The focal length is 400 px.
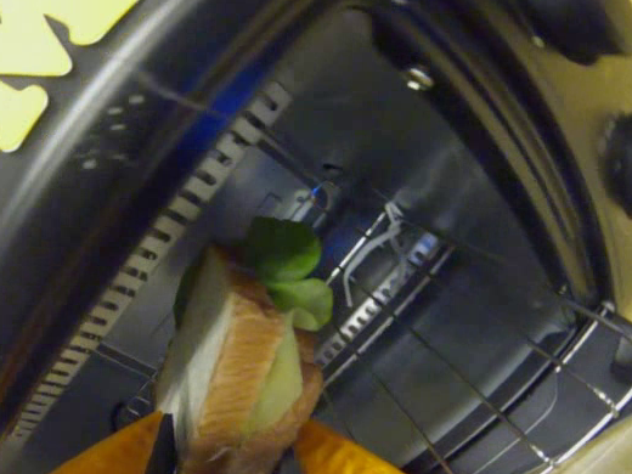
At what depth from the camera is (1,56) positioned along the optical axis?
0.384 m

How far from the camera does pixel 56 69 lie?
41.5 centimetres

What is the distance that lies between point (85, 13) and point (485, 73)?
582 millimetres

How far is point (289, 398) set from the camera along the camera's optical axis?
0.311 ft

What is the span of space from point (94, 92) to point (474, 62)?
6.7 cm

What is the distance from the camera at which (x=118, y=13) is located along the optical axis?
0.420 m

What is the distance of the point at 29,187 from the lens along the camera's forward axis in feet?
0.175

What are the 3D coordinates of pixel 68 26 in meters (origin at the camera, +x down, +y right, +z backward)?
(-0.358, -0.317, -0.405)

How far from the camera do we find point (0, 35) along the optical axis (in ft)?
1.227

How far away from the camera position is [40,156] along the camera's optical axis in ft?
0.178

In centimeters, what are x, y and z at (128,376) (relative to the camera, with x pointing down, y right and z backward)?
(11.2, -12.9, -24.1)

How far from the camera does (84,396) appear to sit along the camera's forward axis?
194mm

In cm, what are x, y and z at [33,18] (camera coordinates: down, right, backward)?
(-38.7, -37.4, -38.4)

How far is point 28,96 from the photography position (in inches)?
16.17

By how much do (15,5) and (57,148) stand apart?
2.085 ft
